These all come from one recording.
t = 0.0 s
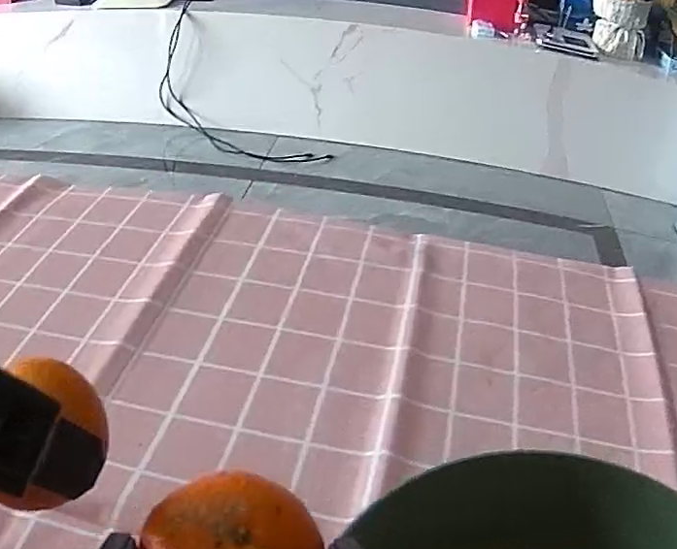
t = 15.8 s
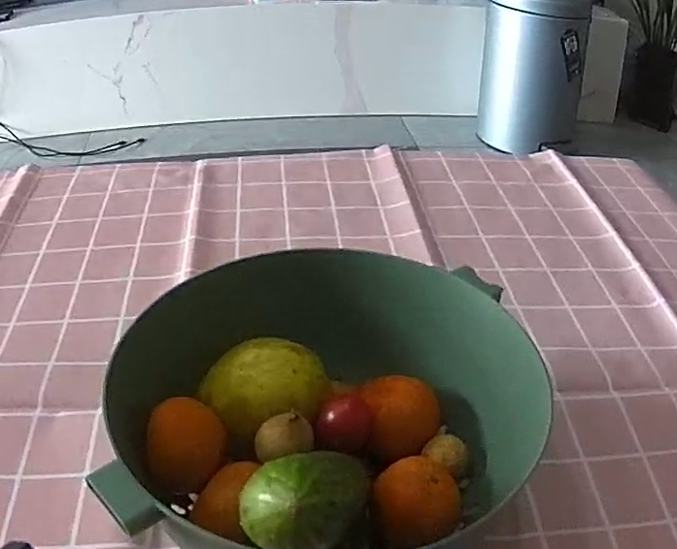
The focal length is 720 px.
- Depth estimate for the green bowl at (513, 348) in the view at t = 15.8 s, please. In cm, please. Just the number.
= 34.1
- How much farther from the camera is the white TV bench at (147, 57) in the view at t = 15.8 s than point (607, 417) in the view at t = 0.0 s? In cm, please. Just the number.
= 128.0
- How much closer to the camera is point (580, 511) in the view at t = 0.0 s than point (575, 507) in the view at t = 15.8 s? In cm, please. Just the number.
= 6.7
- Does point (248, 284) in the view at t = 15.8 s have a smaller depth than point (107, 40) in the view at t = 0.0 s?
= Yep.
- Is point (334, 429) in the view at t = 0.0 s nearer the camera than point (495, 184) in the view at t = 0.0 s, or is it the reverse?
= point (334, 429) in the view at t = 0.0 s
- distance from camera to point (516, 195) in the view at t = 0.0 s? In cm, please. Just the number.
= 161.4
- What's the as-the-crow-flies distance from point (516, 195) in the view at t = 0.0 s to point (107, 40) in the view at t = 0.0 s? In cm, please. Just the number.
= 104.1
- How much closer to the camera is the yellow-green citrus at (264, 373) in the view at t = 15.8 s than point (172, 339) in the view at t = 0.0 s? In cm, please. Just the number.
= 11.0
